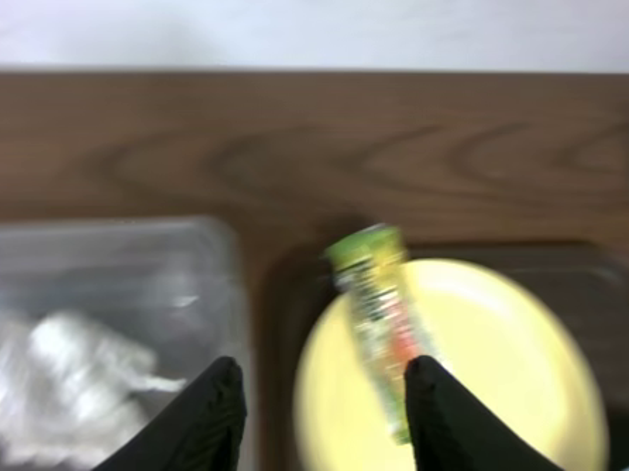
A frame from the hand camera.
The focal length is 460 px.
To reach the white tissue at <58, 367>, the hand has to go left.
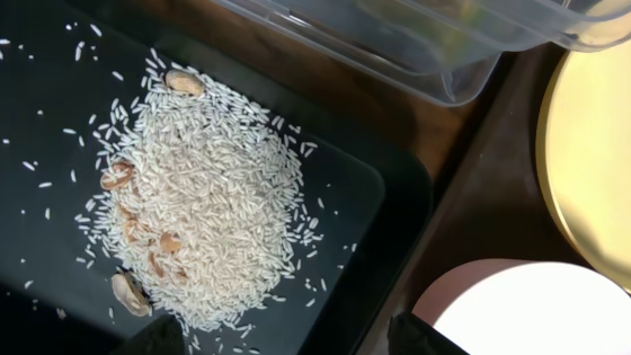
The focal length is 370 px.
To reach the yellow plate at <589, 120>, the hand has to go right.
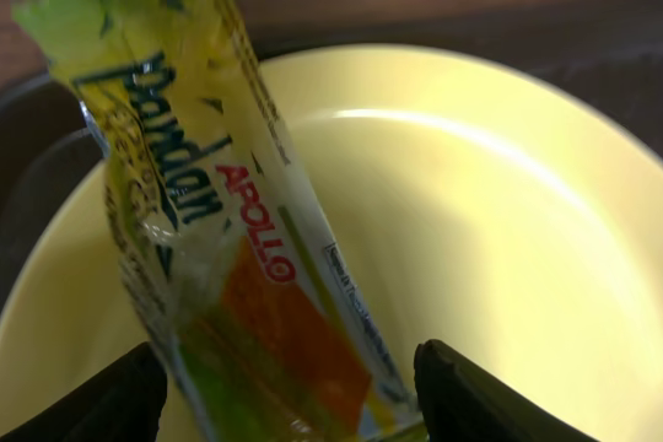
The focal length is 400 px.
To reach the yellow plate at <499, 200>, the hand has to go right.
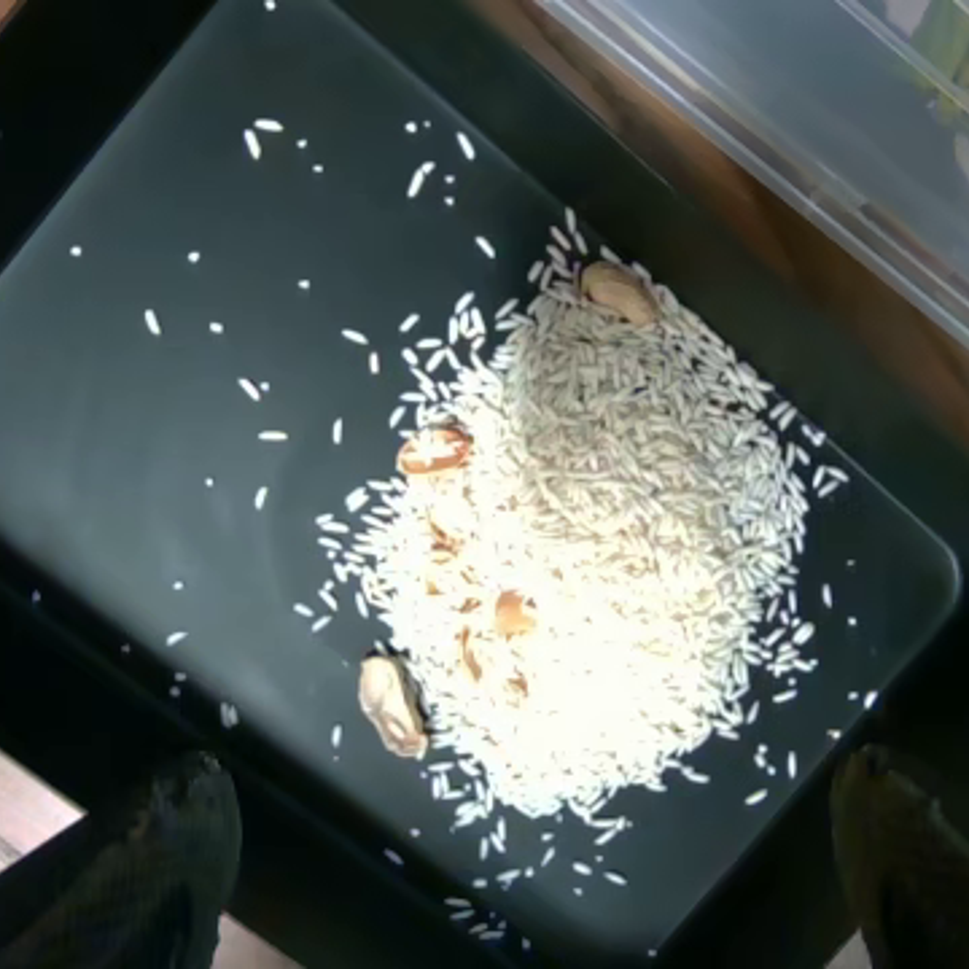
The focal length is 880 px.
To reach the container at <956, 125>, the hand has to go right.
